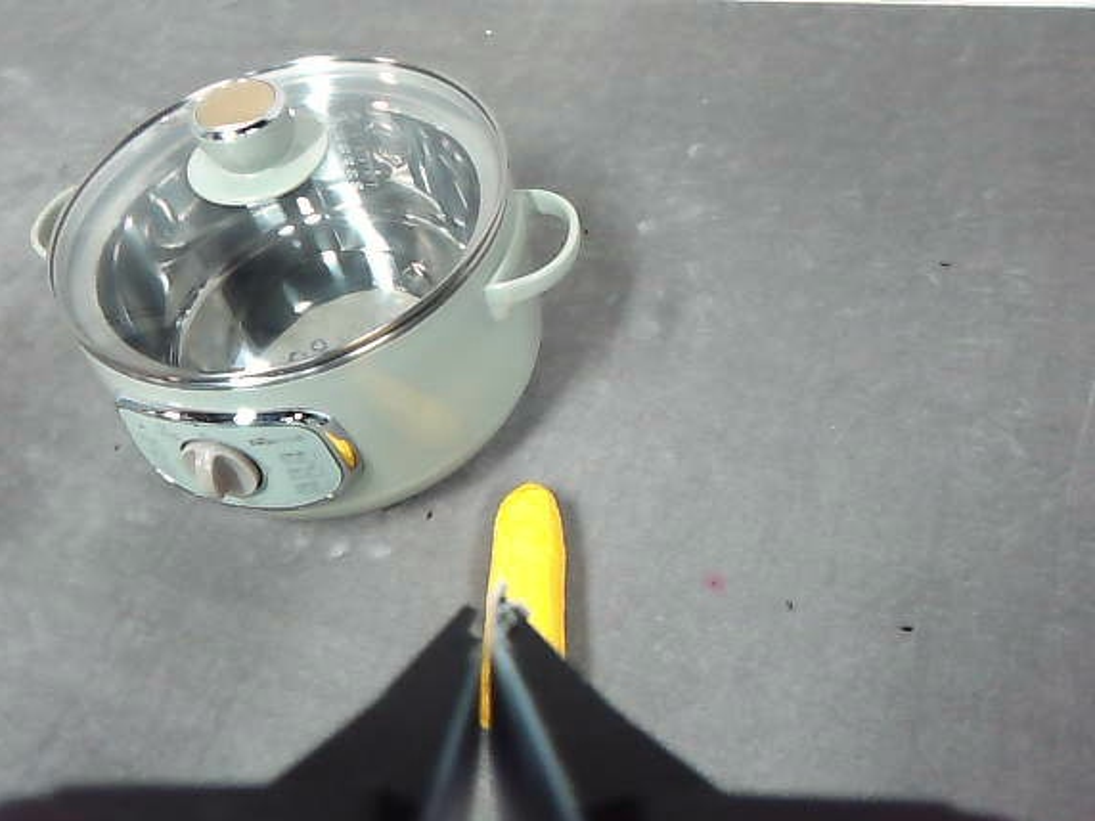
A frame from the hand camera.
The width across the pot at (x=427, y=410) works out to 23.9 cm.
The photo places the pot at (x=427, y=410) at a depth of 41.8 cm.
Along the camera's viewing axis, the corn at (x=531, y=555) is 41.8 cm out.
